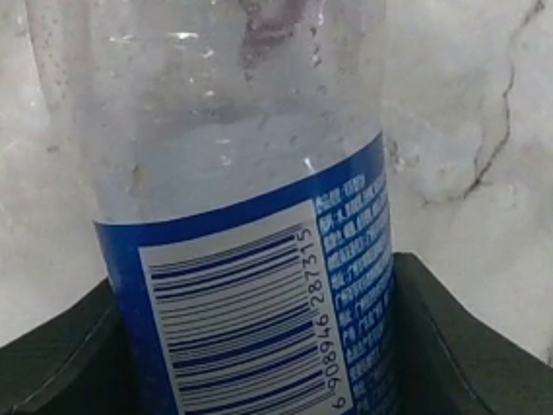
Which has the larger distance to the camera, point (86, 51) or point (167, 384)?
point (86, 51)

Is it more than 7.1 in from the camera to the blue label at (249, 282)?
no

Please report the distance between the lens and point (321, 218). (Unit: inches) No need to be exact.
4 in

